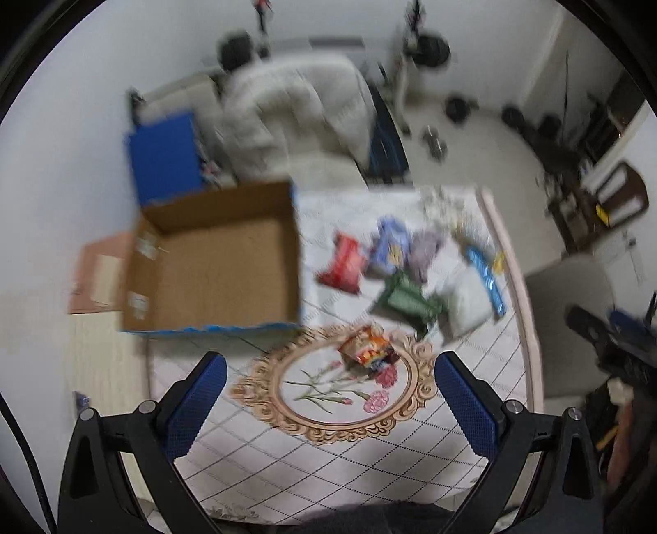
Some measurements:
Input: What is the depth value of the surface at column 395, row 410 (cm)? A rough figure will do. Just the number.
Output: 38
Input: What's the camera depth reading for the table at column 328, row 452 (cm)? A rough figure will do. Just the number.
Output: 35
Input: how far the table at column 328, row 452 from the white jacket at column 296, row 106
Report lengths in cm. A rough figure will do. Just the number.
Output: 97
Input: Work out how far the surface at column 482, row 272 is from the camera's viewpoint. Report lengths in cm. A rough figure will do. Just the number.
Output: 44
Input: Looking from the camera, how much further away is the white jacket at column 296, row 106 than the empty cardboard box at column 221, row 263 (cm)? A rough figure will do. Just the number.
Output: 27
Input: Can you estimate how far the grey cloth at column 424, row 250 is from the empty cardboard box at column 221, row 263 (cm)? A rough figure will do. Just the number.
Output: 39
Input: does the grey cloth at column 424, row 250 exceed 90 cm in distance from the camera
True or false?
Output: False
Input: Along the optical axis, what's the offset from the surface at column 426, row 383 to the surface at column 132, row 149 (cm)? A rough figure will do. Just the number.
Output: 25
